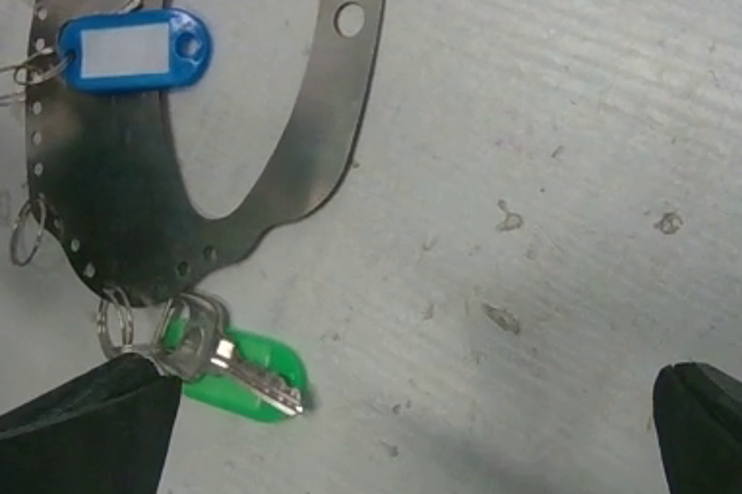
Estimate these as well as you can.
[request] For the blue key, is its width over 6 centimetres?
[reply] No.
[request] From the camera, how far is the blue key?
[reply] 24.6 centimetres from the camera.
